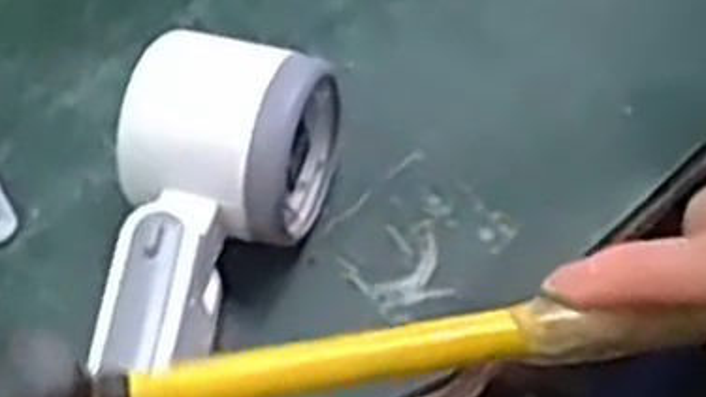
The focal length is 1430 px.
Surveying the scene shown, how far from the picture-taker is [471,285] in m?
0.444

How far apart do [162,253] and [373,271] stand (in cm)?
7.7

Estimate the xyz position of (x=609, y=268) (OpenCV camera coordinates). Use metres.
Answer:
(0.062, 0.017, 0.345)

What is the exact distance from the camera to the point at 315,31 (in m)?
0.502

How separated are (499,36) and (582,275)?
16.2 centimetres

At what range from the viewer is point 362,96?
482mm

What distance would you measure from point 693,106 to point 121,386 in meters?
0.233

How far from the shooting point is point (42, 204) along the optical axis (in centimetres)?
47.0

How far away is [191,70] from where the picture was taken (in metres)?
0.436

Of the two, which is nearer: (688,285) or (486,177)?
(688,285)

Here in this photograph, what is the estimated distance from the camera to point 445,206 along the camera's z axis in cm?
46.0

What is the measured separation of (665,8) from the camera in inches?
19.26

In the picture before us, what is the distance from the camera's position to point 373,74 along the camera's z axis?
19.17 inches

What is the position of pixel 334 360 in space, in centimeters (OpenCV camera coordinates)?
(-0.5, 3.9, 34.2)

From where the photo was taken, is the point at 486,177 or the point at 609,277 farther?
the point at 486,177

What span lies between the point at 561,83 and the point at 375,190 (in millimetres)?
73

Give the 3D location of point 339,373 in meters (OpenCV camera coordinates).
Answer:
(-0.003, 0.042, 0.342)

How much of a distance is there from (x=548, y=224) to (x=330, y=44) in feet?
0.336

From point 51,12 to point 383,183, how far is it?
145mm

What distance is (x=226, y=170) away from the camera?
0.418 m
